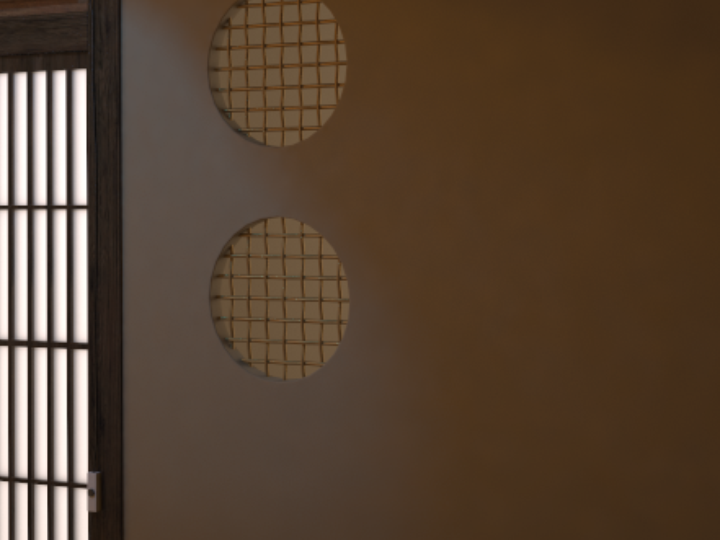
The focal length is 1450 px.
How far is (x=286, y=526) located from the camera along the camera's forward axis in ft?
12.5

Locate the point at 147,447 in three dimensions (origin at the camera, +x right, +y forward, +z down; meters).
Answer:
(-0.56, 4.01, 0.46)

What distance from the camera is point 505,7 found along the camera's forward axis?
340cm

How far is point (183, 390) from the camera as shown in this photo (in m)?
3.94

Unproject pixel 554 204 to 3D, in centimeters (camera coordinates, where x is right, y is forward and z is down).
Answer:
(45, 337, -15)

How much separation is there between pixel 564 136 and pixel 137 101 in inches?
48.8

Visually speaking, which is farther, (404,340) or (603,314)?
(404,340)

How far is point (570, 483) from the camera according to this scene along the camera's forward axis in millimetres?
3404

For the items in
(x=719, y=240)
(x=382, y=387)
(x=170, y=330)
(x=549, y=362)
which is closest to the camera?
(x=719, y=240)

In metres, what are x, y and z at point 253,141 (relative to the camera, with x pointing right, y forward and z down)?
(-0.27, 3.81, -0.34)

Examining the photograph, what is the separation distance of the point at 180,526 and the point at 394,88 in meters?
1.30

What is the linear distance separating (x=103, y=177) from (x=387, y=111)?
0.89 metres

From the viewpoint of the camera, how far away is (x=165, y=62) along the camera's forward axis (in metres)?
3.90

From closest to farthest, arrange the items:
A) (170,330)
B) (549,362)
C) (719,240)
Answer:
1. (719,240)
2. (549,362)
3. (170,330)

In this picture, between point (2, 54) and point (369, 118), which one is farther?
point (2, 54)

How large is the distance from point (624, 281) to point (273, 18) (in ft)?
6.29

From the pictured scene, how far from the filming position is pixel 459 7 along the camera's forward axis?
3459 millimetres

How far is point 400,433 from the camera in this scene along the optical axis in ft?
11.9

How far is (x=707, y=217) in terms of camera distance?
319cm

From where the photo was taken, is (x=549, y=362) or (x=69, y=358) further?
(x=69, y=358)

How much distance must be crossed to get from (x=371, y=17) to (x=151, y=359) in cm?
111

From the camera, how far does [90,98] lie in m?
4.03

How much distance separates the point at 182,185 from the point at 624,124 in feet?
4.09
